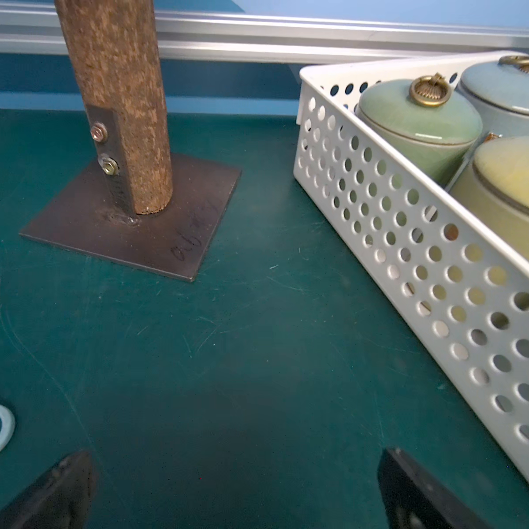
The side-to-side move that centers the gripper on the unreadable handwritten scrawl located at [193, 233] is 35 millimetres to the left.
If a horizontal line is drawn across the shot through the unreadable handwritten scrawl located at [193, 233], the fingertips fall below it.
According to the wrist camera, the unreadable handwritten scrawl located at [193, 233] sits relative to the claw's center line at 17 millimetres up.
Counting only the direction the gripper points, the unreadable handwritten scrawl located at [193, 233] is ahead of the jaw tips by 162 millimetres.
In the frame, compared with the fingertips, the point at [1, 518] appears lower.
